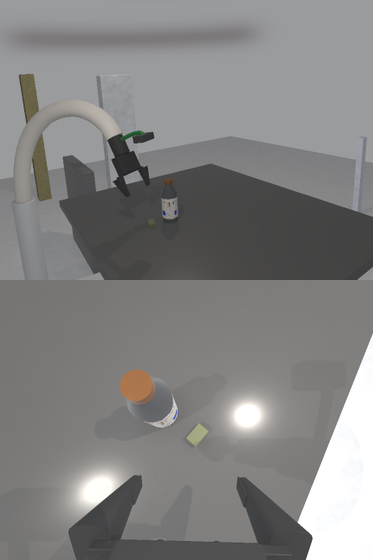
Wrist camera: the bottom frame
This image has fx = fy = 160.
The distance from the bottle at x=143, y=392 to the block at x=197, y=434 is 15 cm.
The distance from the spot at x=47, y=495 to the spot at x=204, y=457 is 28 cm.
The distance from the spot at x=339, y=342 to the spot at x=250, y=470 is 30 cm.
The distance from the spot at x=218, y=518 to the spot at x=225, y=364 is 27 cm.
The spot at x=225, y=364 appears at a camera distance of 30 cm.
